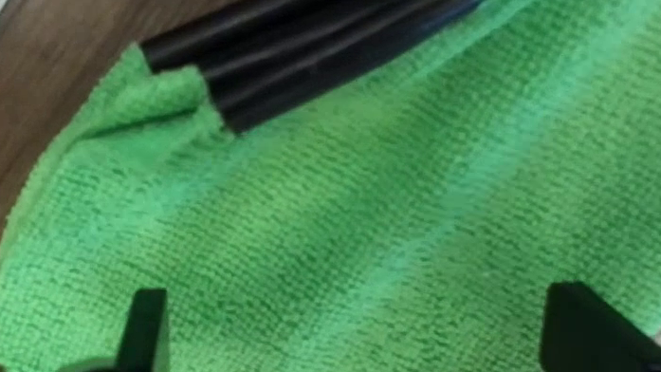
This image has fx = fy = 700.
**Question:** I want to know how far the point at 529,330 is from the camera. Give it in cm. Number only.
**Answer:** 17.2

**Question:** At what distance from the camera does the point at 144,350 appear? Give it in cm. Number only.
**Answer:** 12.2

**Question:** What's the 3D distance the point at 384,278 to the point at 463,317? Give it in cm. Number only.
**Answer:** 2.2

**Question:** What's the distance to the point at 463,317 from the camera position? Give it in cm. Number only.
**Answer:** 17.1

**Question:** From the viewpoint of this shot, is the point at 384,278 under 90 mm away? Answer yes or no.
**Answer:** no

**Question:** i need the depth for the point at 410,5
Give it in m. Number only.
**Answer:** 0.141

